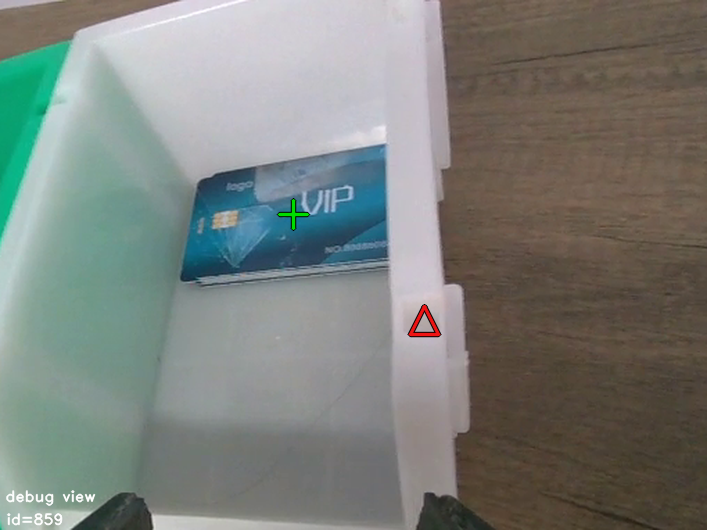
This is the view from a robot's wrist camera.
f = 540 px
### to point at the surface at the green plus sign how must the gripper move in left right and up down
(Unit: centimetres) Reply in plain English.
To aim the arm at the surface at the green plus sign, jog it 0 centimeters to the right and 2 centimeters up.

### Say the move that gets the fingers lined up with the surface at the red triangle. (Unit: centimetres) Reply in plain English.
Depth aside, aligning with the surface at the red triangle needs a move of 3 centimeters to the right and 3 centimeters up.

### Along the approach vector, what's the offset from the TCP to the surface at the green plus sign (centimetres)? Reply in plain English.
Looking down the gripper's axis, the fingertips are behind the surface at the green plus sign by 14 centimeters.

